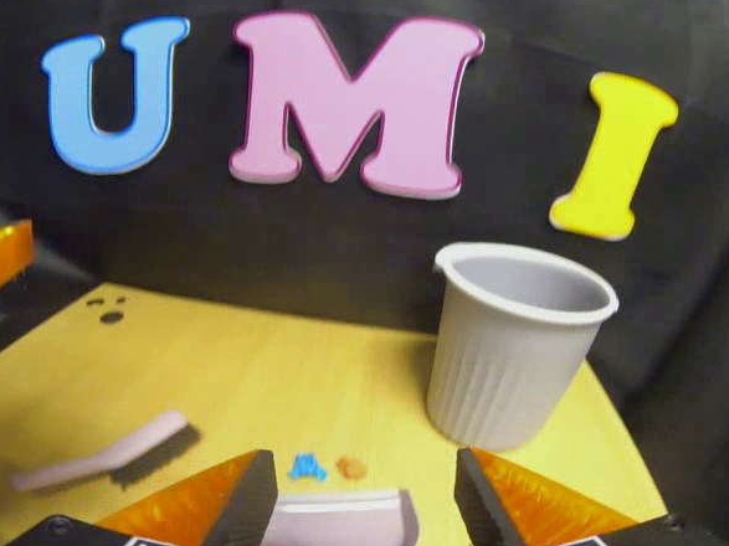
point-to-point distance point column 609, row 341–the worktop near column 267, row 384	64.4 cm
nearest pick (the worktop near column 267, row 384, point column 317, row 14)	Point column 317, row 14
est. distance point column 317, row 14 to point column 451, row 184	34.5 cm
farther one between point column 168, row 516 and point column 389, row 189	Point column 389, row 189
